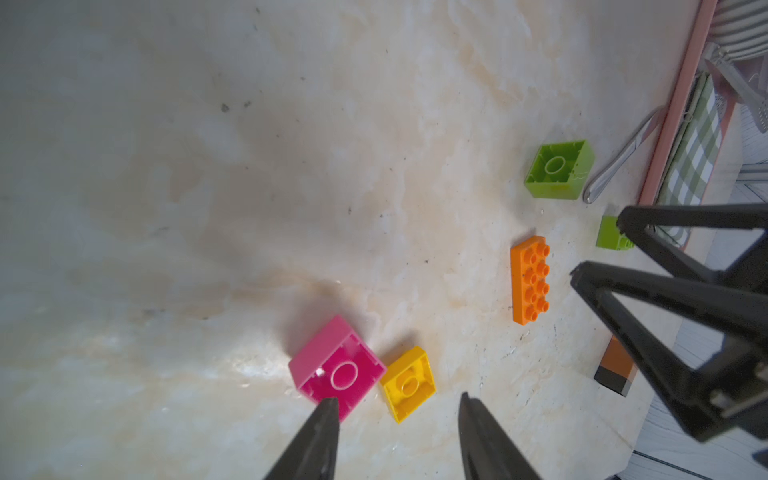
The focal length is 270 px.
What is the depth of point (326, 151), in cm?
11.9
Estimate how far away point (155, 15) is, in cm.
8.3
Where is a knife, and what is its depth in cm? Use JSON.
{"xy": [596, 185], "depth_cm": 25.4}
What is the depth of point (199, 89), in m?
0.092
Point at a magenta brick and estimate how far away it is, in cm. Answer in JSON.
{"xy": [337, 369], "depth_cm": 12.2}
